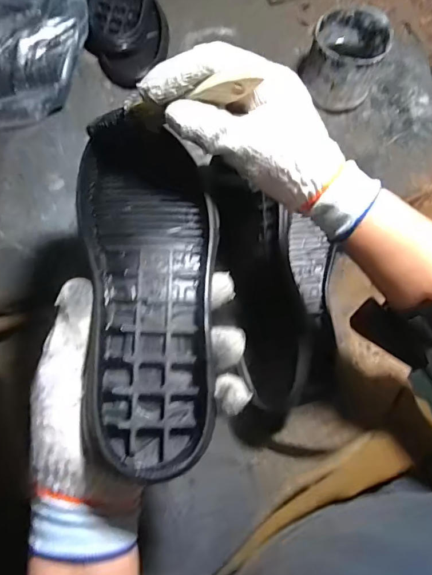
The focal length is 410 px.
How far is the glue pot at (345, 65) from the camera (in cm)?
53.2
